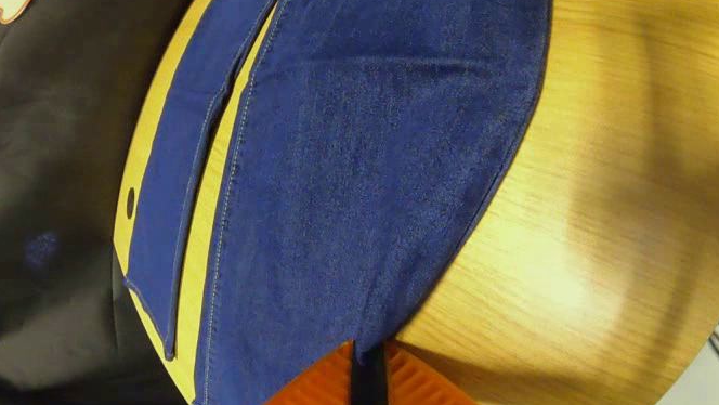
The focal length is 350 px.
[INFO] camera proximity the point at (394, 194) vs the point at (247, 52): the point at (394, 194)
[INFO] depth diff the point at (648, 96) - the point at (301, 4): -121 millimetres
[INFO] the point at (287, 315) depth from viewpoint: 171 millimetres
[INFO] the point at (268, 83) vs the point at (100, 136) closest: the point at (268, 83)
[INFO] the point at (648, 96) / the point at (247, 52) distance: 268 millimetres
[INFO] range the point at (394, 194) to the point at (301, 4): 171 millimetres
